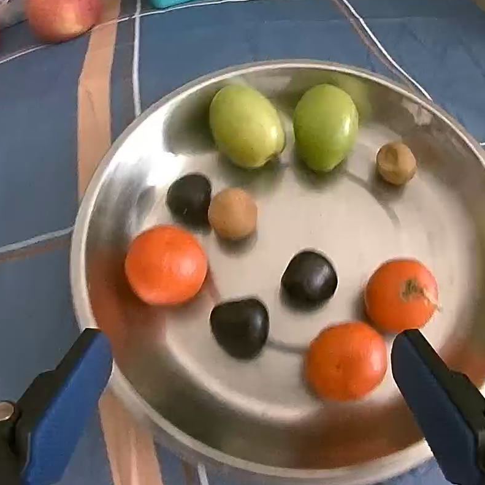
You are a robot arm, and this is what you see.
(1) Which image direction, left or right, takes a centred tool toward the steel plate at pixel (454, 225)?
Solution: right
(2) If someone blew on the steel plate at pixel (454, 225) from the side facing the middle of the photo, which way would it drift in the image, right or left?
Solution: right
